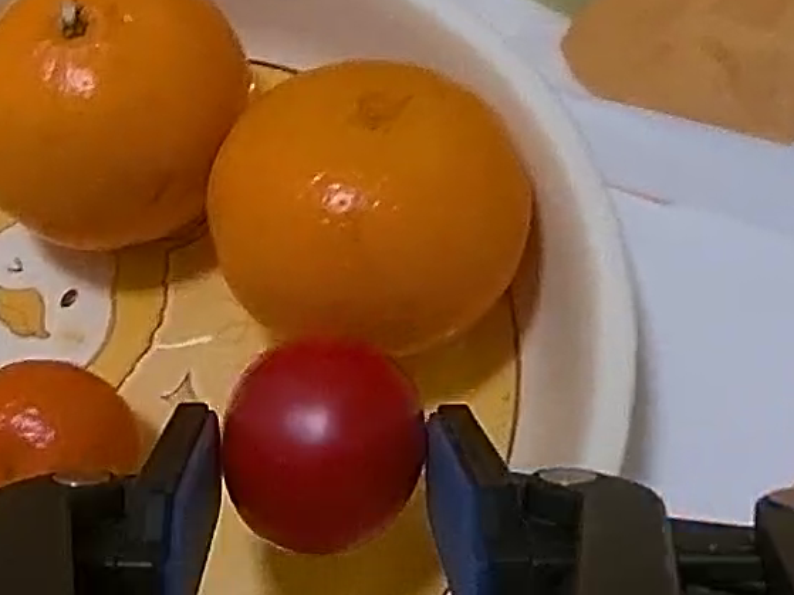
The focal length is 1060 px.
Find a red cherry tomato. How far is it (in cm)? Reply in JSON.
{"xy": [324, 423], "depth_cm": 13.3}
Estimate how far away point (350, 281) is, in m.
0.178
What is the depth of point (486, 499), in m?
0.103
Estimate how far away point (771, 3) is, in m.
0.454
